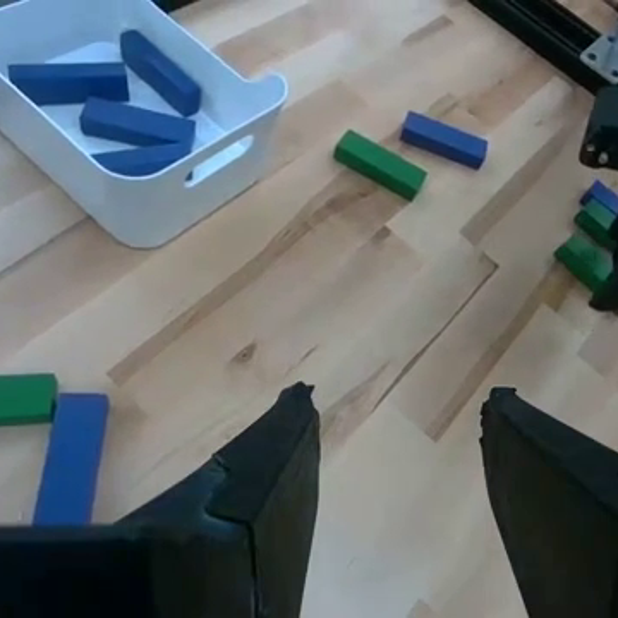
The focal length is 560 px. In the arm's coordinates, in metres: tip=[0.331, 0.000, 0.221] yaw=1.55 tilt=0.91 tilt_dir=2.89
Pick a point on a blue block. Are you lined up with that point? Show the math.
Blue block: pixel (74, 455)
Where the gripper would land if lowered straight down: (251, 553)
Gap right in the picture ≈ -0.097 m
Gap up in the picture ≈ 0.041 m
Picture right, in the arm's axes = (cos(yaw), sin(yaw)) = (cos(1.55), sin(1.55)) = (0.021, 1.000)
Picture up, in the arm's axes = (-sin(yaw), cos(yaw)) = (-1.000, 0.021)
Move = gap right * picture right + gap up * picture up = -0.097 * (0.021, 1.000) + 0.041 * (-1.000, 0.021) = (-0.043, -0.096) m
New position = tip + move = (0.331, 0.000) + (-0.043, -0.096) = (0.288, -0.096) m
Length of the move = sqrt((-0.043)^2 + (-0.096)^2) = 0.105 m
Lined up (within 0.02 m)? 0.105 >= 0.02, so no
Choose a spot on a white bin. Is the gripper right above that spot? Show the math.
White bin: pixel (35, 31)
Where the gripper would land if lowered straight down: (251, 553)
Gap right in the picture ≈ -0.190 m
Gap up in the picture ≈ 0.330 m
Picture right, in the arm's axes = (cos(yaw), sin(yaw)) = (cos(1.55), sin(1.55)) = (0.021, 1.000)
Picture up, in the arm's axes = (-sin(yaw), cos(yaw)) = (-1.000, 0.021)
Move = gap right * picture right + gap up * picture up = -0.190 * (0.021, 1.000) + 0.330 * (-1.000, 0.021) = (-0.334, -0.183) m
New position = tip + move = (0.331, 0.000) + (-0.334, -0.183) = (-0.003, -0.183) m
Length of the move = sqrt((-0.334)^2 + (-0.183)^2) = 0.381 m
Lined up (within 0.02 m)? 0.381 >= 0.02, so no
